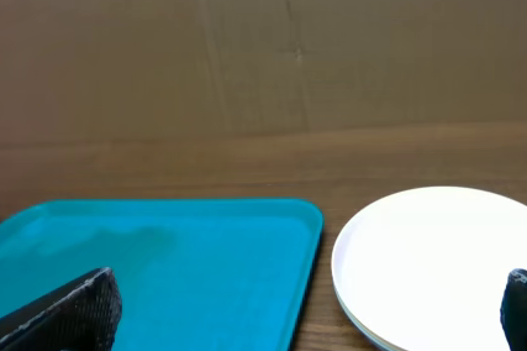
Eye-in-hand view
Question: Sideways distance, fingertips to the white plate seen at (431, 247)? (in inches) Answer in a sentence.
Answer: It comes to 4 inches to the right.

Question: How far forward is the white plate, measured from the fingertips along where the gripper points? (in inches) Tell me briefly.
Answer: The white plate: 8 inches.

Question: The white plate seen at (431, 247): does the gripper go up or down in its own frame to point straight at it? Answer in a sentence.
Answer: Move the gripper down.

